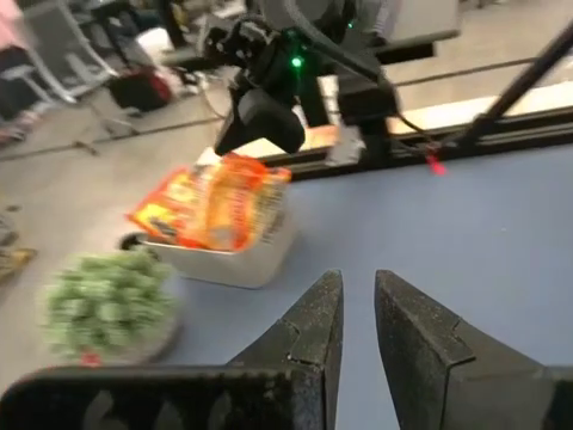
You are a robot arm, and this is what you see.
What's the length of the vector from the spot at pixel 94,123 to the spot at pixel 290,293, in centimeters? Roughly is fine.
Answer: 430
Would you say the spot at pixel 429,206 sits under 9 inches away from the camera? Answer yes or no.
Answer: No
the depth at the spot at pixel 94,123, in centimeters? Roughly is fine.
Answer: 418
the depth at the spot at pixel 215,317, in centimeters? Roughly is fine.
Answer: 51
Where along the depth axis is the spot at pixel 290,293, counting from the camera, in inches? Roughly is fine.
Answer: 20
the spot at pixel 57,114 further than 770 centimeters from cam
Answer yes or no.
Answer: No
